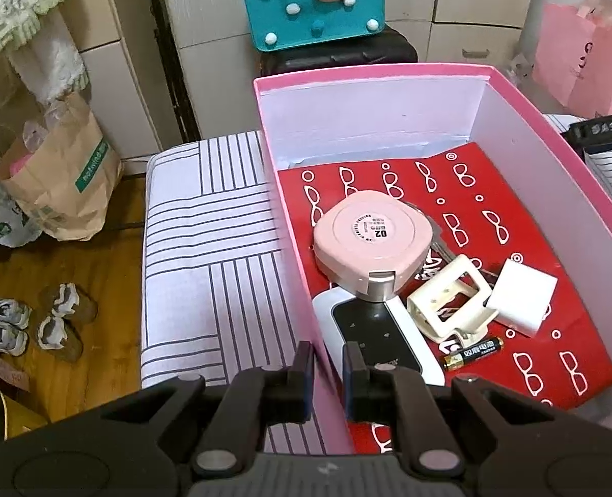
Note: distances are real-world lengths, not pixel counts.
Let me check the distance from the point at column 447, row 224 to the point at column 464, row 148.
9.2cm
Can you measure the point at column 38, row 396 to the point at column 441, row 331?
113.8cm
need distance the point at column 116, row 272 to the point at column 467, row 38
130.3cm
How far from the camera would you say the point at column 38, row 396 is?
85.0cm
What's the camera depth reading for the point at column 464, row 148?
33.7cm
Where along the depth axis is the point at column 467, row 38, counting from the camera?
97.3cm
Depth check: is the point at column 447, row 224 in front of the point at column 116, row 272 from the camera's point of view? (yes/no)
yes
